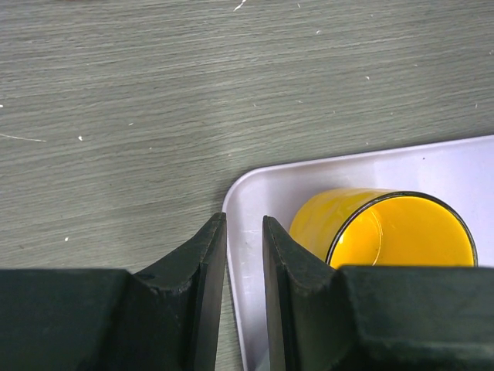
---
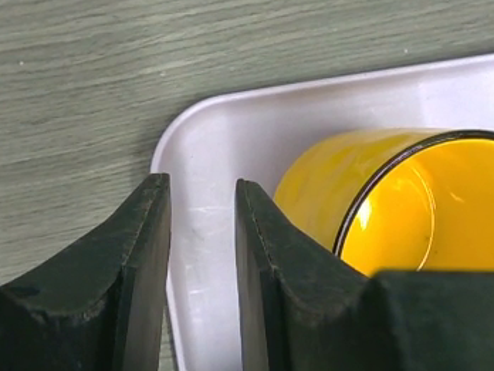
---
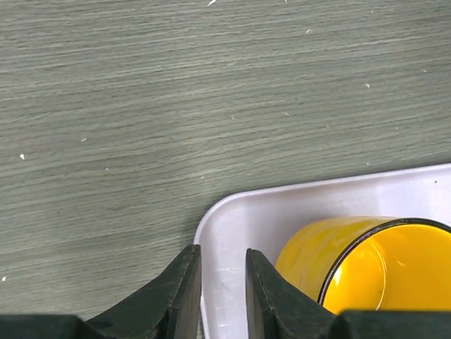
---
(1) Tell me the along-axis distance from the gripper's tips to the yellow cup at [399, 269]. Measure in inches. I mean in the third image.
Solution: 1.4 in.
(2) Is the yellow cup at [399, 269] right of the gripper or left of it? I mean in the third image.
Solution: Right.
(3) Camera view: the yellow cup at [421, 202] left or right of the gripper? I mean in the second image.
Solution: Right.
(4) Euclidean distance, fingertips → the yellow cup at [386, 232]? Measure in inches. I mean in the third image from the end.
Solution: 5.3 in.
